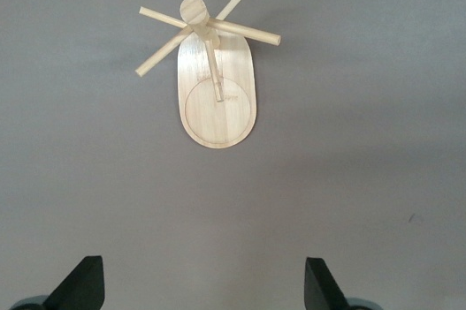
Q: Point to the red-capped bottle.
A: I don't see a red-capped bottle.
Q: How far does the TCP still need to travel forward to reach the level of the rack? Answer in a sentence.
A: Along where the gripper points, the separation between its tips and the rack is 29.4 cm.
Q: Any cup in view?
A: No
